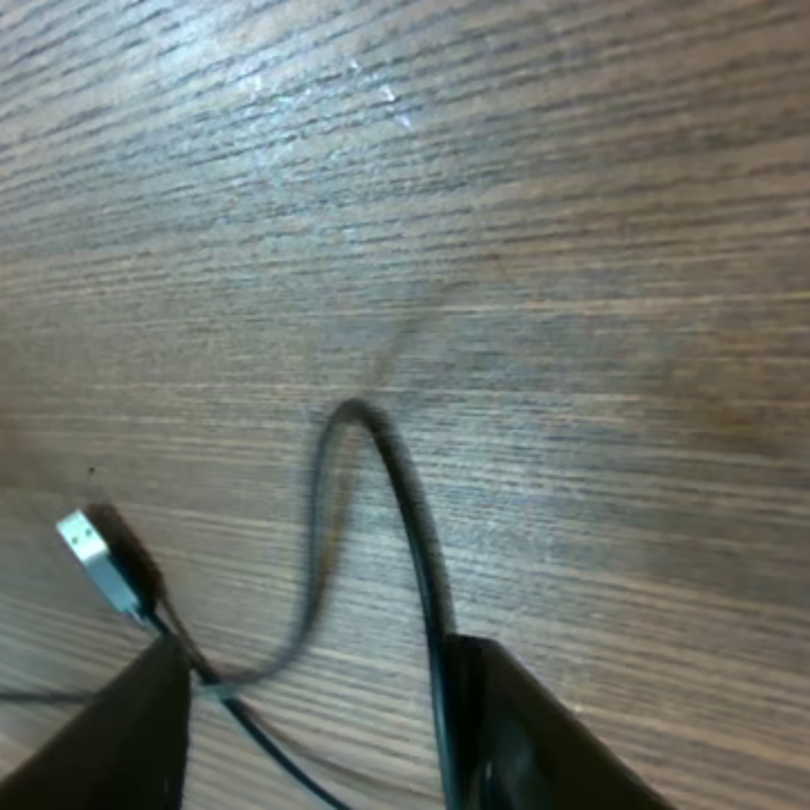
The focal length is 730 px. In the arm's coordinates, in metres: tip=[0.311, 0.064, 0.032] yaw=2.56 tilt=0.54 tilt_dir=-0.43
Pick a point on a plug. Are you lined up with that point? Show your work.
Plug: pixel (95, 532)
Where the gripper would land: (461, 493)
Offset right in the image ≈ -0.102 m
Offset up in the image ≈ -0.052 m
Image right, in the arm's axes = (cos(yaw), sin(yaw)) = (cos(2.56), sin(2.56)) = (-0.836, 0.549)
Image up, in the arm's axes = (-sin(yaw), cos(yaw)) = (-0.549, -0.836)
Move = offset right × image right + offset up × image up = -0.102 × (-0.836, 0.549) + (-0.052) × (-0.549, -0.836) = (0.114, -0.013) m
Goal = tip + move = (0.311, 0.064) + (0.114, -0.013) = (0.425, 0.051) m
Length of the move = √(0.114² + (-0.013)²) = 0.115 m
Lined up (within 0.02 m)? 0.115 ≥ 0.02, so no
